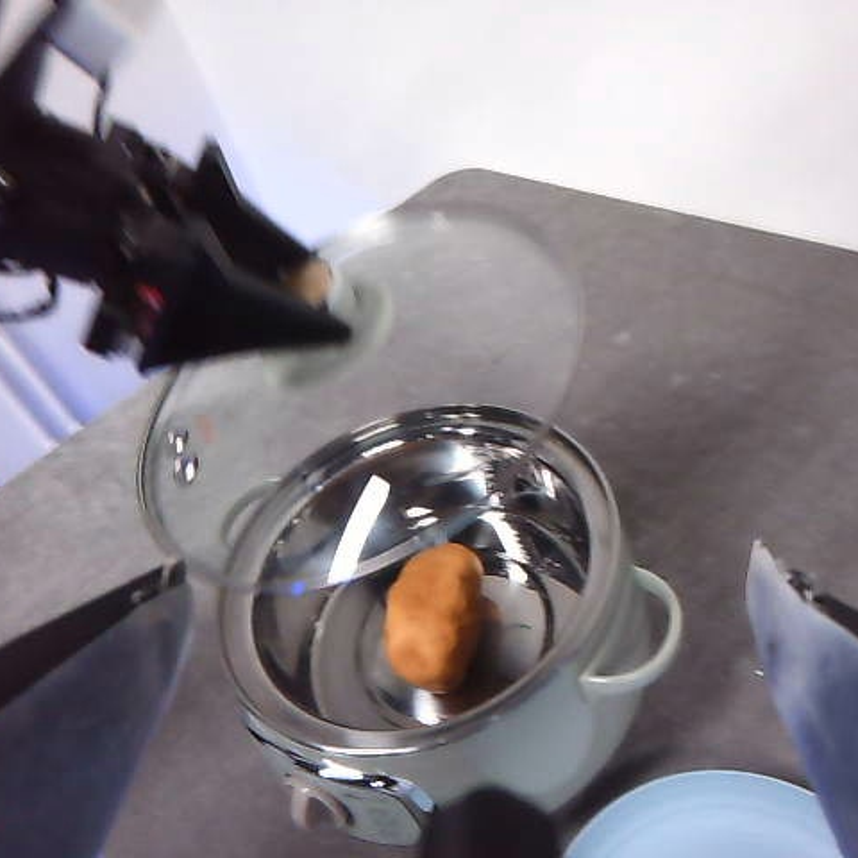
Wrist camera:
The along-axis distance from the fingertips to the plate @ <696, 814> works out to twenty-two centimetres.
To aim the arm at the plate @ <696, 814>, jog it twelve centimetres to the right and twenty-eight centimetres down.
